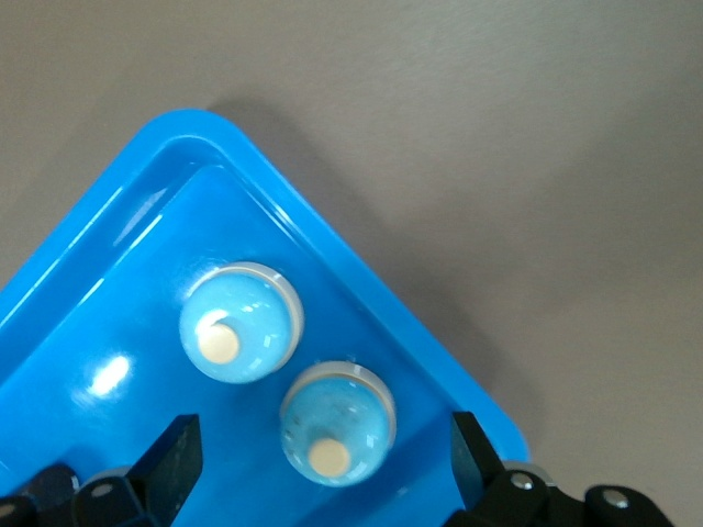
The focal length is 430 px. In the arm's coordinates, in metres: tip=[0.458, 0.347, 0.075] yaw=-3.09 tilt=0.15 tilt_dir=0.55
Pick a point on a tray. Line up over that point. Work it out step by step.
Tray: at (99, 373)
Spot straight below the gripper: (352, 344)
Gap right in the image ≈ -0.155 m
Gap up in the image ≈ -0.023 m
Image right, in the arm's axes = (cos(yaw), sin(yaw)) = (cos(-3.09), sin(-3.09)) = (-0.999, -0.052)
Image up, in the arm's axes = (-sin(yaw), cos(yaw)) = (0.052, -0.999)
Move = gap right * image right + gap up * image up = -0.155 * (-0.999, -0.052) + (-0.023) * (0.052, -0.999) = (0.154, 0.031) m
New position = tip + move = (0.458, 0.347) + (0.154, 0.031) = (0.612, 0.378) m
Length of the move = sqrt(0.154^2 + 0.031^2) = 0.157 m
Lined up already (within 0.02 m)? 0.157 >= 0.02, so no
